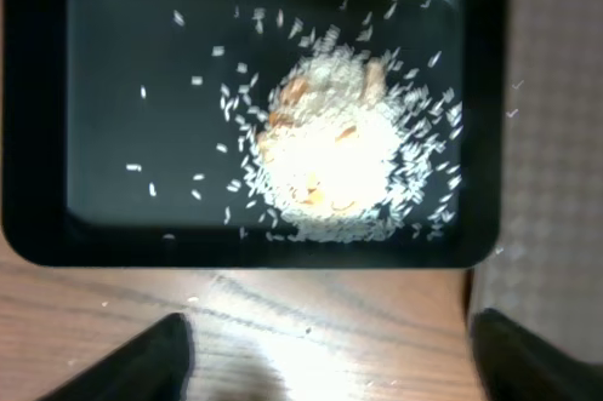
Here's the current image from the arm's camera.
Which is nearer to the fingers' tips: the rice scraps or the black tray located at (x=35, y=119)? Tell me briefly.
The rice scraps are the closer one.
